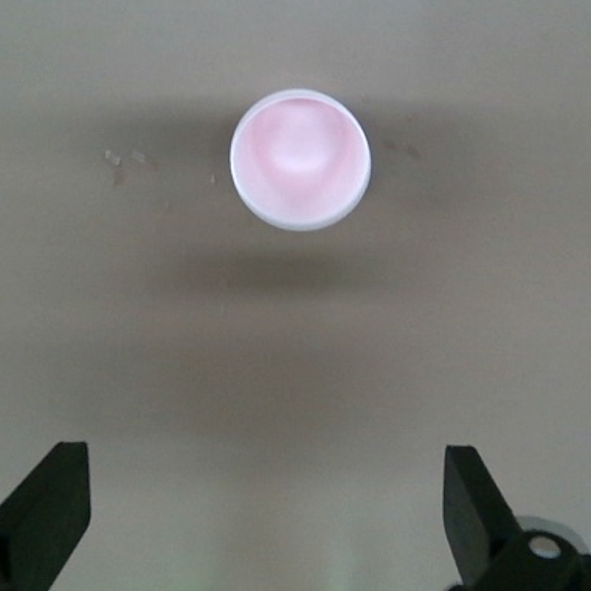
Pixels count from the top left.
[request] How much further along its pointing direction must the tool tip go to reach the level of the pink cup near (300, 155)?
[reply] Along the gripper's pointing direction, the pink cup near (300, 155) lies ahead of the fingertips by 9.4 inches.
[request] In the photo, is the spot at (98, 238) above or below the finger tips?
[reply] The spot at (98, 238) appears above the finger tips in the photo.
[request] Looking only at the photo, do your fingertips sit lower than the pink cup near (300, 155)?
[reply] Yes.
